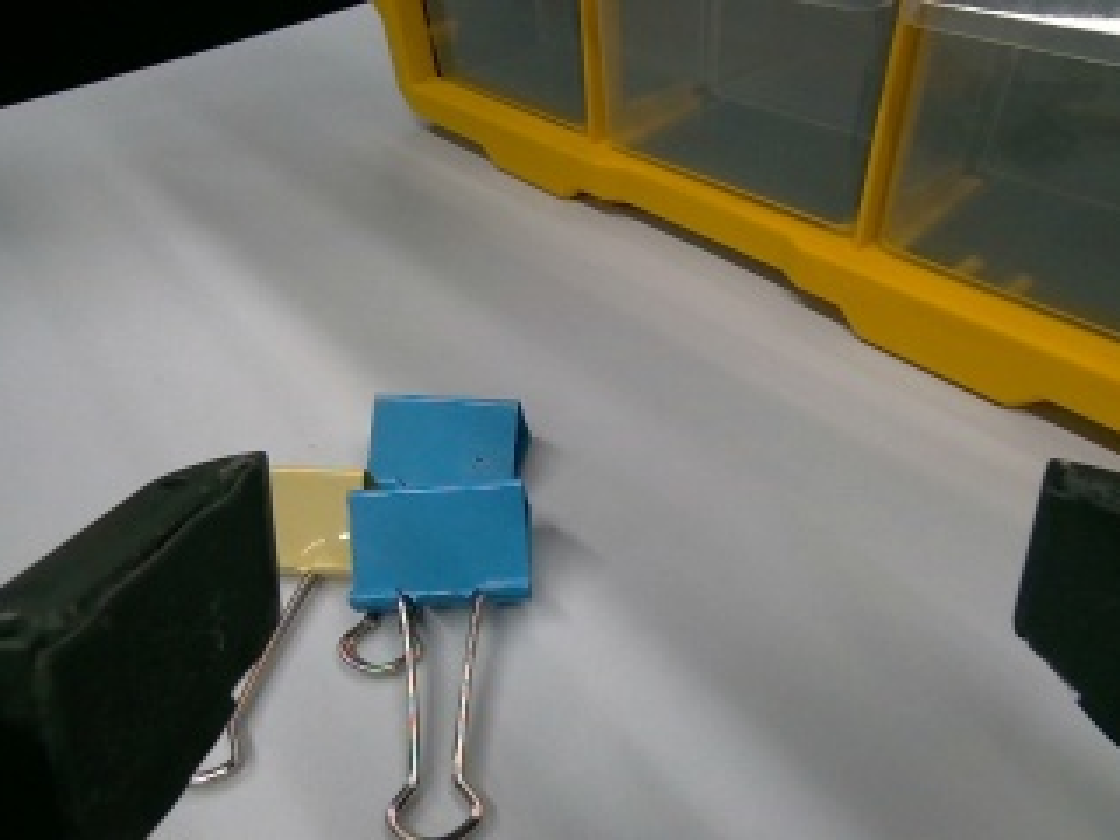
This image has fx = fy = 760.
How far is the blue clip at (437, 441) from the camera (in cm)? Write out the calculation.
Actual size ≈ 4.2 cm
Edge pixels: (372, 441), (526, 441)
Size in pixels = 526 - 372 = 154 px
Distance from the camera = focal length × actual size / size in pixels = 760 × 4.2 / 154 = 20.7 cm
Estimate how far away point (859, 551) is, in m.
0.184
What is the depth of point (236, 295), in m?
0.296
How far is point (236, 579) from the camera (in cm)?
7.8
